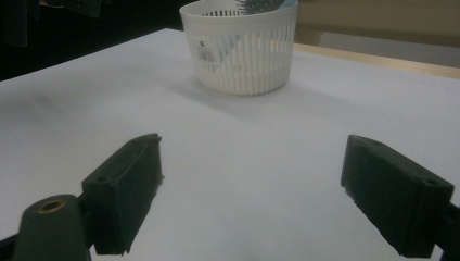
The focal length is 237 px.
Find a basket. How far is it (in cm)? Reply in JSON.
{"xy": [242, 49], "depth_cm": 28.6}
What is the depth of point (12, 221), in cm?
19.1
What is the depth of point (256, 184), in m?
0.201
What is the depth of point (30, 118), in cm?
31.8
